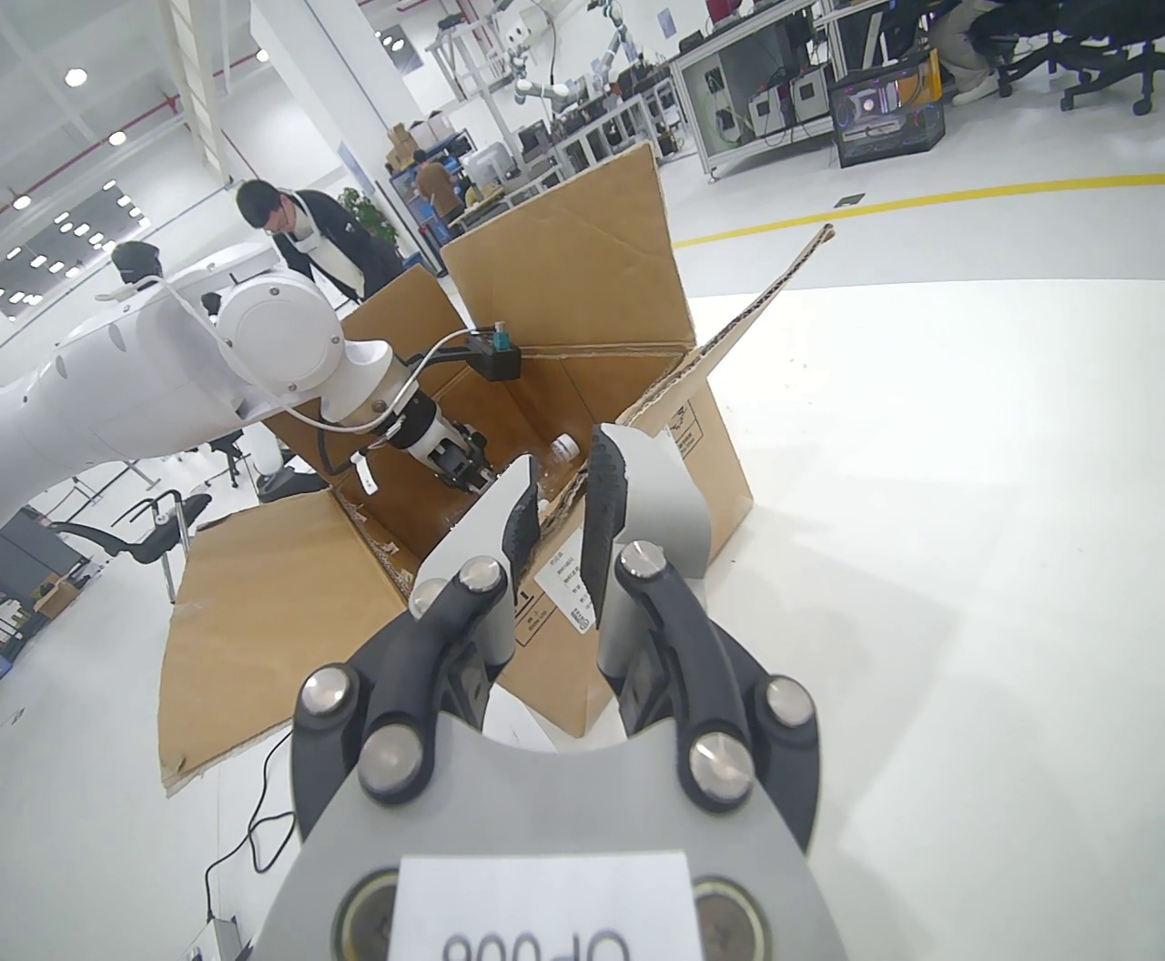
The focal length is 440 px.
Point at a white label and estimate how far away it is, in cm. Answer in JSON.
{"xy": [604, 905], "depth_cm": 4.6}
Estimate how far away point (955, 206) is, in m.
1.659
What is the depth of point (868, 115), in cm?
220.6
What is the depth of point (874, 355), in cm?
42.3
